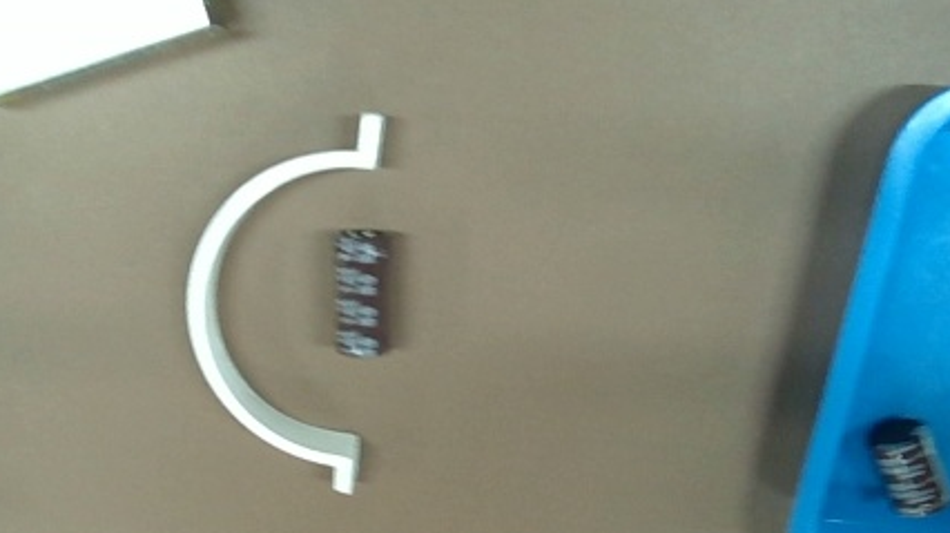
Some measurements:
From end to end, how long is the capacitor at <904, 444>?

close to 5.2 cm

